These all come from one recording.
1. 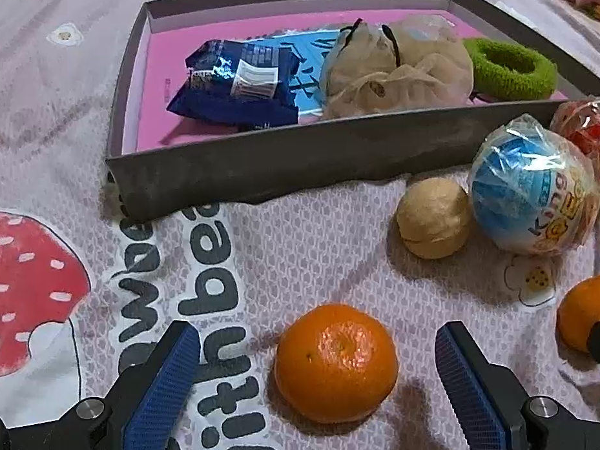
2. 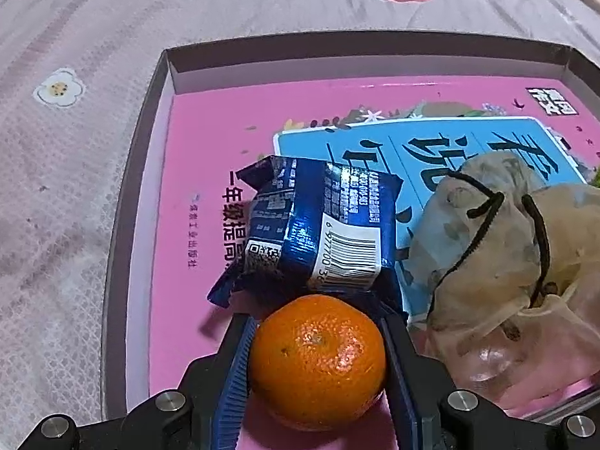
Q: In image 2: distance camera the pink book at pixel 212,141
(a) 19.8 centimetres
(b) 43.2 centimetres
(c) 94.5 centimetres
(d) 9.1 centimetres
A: a
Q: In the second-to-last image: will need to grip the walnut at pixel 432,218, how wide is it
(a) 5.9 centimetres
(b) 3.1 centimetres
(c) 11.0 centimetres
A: b
